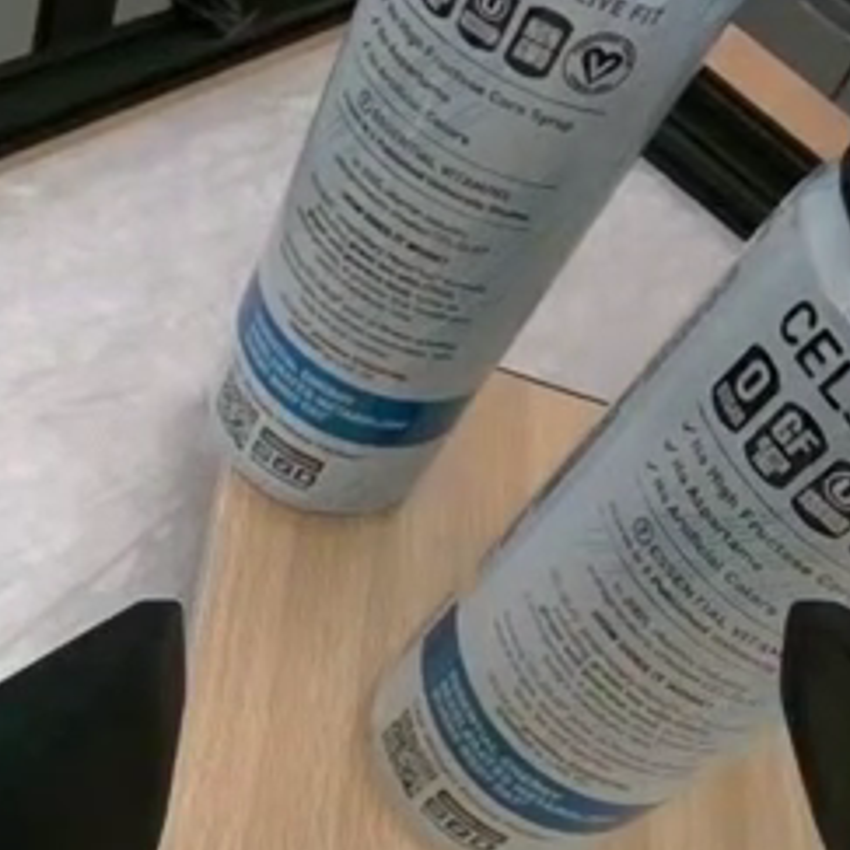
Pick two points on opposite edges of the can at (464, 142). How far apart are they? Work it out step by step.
True size ≈ 5.3 cm
Endpoints: (327, 87), (603, 198)
Size in pixels = √((603 - 327)² + (198 - 87)²) = 297 px
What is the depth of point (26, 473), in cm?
30.1
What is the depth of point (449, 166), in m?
0.191
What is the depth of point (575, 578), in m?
0.172
